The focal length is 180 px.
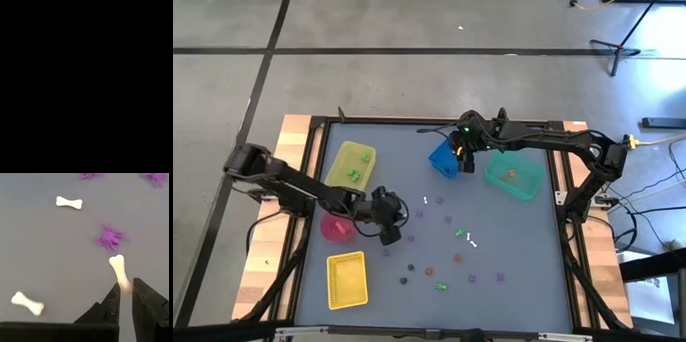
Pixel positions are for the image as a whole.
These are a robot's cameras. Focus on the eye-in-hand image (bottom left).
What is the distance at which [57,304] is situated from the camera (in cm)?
14.5

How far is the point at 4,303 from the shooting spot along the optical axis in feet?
0.48

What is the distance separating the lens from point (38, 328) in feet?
0.12

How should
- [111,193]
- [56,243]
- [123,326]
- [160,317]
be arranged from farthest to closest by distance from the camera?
[111,193]
[56,243]
[123,326]
[160,317]

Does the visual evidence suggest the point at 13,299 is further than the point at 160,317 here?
Yes

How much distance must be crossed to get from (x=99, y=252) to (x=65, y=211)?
0.05 meters

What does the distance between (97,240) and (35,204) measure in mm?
71

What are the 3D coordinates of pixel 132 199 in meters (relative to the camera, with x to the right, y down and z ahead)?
(0.051, -0.061, 0.183)

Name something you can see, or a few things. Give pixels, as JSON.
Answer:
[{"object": "white bone", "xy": [119, 271]}]

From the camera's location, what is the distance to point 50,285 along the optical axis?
0.15 metres

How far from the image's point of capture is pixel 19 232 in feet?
0.55

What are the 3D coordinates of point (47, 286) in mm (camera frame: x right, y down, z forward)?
(-30, 24, 151)

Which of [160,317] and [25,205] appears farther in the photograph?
[25,205]

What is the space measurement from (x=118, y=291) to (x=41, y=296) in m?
0.08

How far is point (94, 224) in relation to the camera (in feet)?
0.56

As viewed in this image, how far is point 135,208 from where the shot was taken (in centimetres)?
17.9

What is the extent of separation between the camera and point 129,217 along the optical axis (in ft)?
0.57
